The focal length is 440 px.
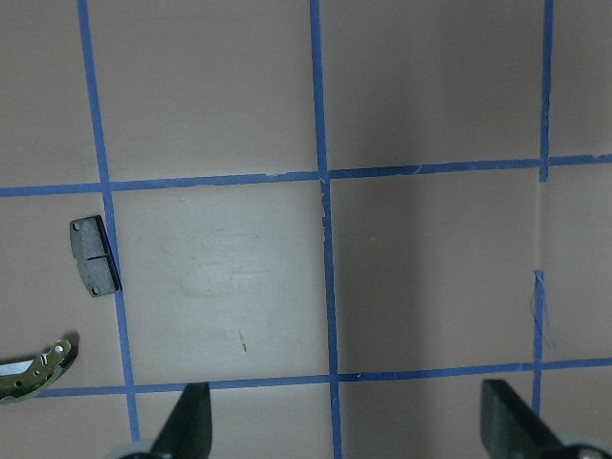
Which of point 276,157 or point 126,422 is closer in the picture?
point 276,157

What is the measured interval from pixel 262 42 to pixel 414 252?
0.923 ft

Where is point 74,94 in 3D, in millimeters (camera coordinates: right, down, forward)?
(-249, -146, 470)

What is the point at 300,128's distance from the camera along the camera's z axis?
1.571 ft

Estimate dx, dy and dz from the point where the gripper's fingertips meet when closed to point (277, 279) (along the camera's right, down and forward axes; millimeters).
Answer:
(-47, -2, 345)

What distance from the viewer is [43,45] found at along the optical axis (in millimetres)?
462

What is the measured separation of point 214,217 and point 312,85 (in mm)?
178

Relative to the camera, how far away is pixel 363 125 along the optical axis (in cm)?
47.9

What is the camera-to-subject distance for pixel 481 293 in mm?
510

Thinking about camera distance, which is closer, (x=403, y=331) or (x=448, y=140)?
(x=448, y=140)

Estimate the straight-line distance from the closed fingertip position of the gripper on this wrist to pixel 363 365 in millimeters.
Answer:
380

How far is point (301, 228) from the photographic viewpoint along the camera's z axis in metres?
0.496

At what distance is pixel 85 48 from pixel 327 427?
505 millimetres

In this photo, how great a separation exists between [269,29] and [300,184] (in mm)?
164

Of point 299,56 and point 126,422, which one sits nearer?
point 299,56

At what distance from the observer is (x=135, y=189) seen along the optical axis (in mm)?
487

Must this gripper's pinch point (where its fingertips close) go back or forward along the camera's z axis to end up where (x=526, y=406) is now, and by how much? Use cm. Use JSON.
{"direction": "back", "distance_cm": 3.5}

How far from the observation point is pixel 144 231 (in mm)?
495

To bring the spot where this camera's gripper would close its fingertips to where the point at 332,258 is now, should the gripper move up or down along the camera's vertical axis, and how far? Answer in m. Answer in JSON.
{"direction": "up", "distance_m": 0.026}

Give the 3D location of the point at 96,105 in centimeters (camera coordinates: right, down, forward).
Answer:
(-22.7, -13.4, 47.2)

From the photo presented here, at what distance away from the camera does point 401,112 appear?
47.8cm

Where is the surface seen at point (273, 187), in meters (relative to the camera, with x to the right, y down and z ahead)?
(-0.039, -0.048, 0.489)

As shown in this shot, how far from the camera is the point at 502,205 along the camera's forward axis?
0.495 m

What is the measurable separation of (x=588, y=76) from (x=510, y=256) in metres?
0.210

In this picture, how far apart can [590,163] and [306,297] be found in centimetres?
34.9
